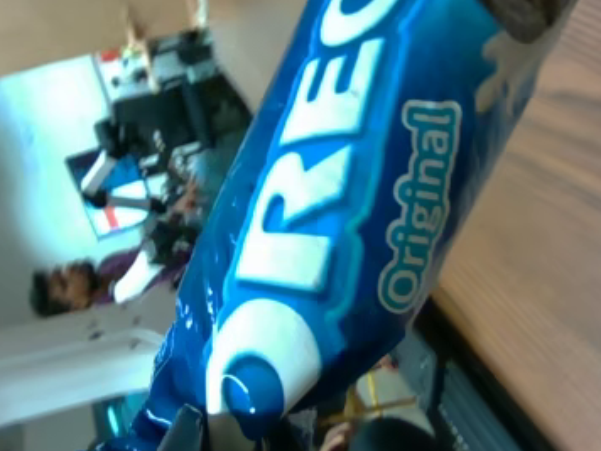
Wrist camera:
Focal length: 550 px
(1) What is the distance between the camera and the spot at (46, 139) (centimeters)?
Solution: 345.0 cm.
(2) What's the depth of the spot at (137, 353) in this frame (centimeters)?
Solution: 35.7 cm.
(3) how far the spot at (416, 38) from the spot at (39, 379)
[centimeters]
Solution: 34.0 cm.
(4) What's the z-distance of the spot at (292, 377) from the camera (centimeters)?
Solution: 8.2 cm.
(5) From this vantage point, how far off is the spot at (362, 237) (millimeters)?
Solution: 81 mm.
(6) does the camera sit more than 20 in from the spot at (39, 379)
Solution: No.
